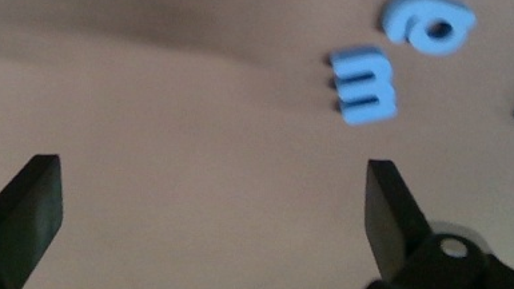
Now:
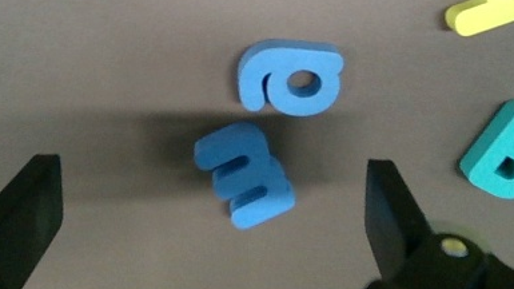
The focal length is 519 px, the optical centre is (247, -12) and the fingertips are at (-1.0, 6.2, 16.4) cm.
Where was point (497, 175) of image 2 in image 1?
out of view
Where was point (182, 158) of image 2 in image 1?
[319, 63]
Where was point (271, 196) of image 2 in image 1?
[380, 105]
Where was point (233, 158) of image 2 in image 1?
[362, 72]
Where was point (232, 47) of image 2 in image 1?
out of view
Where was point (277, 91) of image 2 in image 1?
[416, 30]
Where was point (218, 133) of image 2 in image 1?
[356, 53]
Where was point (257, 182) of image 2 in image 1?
[372, 93]
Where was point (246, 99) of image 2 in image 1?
[390, 30]
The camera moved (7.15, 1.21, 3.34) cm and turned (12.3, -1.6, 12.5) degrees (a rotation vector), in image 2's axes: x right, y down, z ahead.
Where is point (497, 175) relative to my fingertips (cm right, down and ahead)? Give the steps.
Same point in image 1: out of view, so can't triangulate
Depth by eye ≈ 18.0 cm
Right of the camera ≈ 8.8 cm
Down from the camera ≈ 6.6 cm
From the fingertips = (right, down, depth) − fingertips = (8.8, 6.6, 18.0) − (-1.0, 6.2, 16.4) = (9.8, 0.4, 1.6) cm
Would closing now pinch that exact spot? no
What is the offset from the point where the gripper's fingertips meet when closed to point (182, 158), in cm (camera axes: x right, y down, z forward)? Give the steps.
Same point in image 1: (319, 63)
Lens distortion: small
With the camera's turn undone = (319, 63) rotated by (-12.3, 1.6, -12.5) degrees = (366, 161)
Shift in x = 366 − 182 = 184 px
Pixels from centre = 366 − 247 = 119 px
Depth = (focal length × move right − pixels from centre × move ahead) / shift = (519 × 7.15 − 119 × 3.34) / 184 = (3710.85 − 397.46) / 184 = 3313.39 / 184 = 18.0 cm
Right of the camera = (x − centre x) × depth / focal length = (182 − 247) × 18.0 / 519 = -2.3 cm
Down from the camera = (y − centre y) × depth / focal length = (158 − (-12)) × 18.0 / 519 = 5.9 cm
From the fingertips = (right, down, depth) − fingertips = (-2.3, 5.9, 18.0) − (-1.0, 6.2, 16.4) = (-1.3, -0.3, 1.6) cm
Would closing now pinch that exact spot? no
